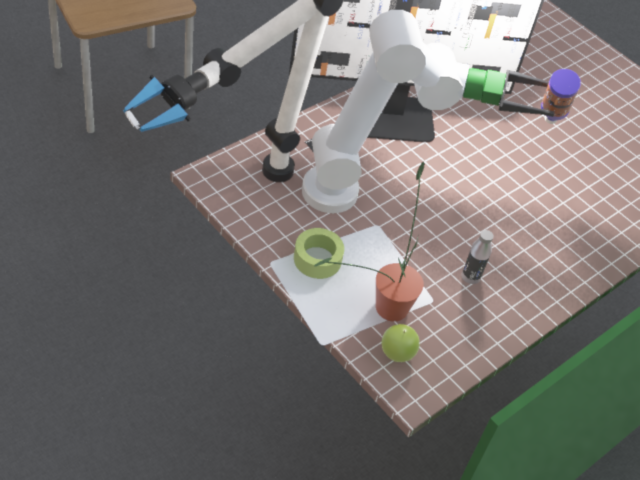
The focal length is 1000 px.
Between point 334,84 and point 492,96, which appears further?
point 334,84

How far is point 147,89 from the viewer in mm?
2117

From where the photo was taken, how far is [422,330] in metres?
2.263

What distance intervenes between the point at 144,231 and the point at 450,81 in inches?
57.25

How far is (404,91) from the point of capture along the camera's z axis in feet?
8.668

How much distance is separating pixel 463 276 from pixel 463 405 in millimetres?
859

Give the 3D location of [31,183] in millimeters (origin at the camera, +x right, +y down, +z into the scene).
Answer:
(-1003, -196, 3478)

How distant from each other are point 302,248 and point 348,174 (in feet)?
0.702

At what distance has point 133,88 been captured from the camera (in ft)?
12.634

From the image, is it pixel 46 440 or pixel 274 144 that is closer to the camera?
pixel 274 144

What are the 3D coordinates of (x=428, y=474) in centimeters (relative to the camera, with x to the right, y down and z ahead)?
(31.9, 68.9, 293.8)

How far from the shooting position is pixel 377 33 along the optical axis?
2140mm

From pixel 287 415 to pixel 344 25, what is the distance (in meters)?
1.199

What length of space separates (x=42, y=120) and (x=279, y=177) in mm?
1536

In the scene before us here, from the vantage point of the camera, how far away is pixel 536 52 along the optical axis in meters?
2.974

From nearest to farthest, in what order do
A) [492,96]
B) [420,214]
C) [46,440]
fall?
1. [492,96]
2. [420,214]
3. [46,440]

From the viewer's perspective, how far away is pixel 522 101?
2.821 meters

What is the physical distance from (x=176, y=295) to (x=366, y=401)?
27.81 inches

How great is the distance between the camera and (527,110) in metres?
2.325

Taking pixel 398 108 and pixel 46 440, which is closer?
pixel 398 108

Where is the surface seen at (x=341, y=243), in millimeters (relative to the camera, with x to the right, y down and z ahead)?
(50, 8, 2336)

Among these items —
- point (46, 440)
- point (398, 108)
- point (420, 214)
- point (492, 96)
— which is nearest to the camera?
point (492, 96)

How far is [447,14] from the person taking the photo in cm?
244.1
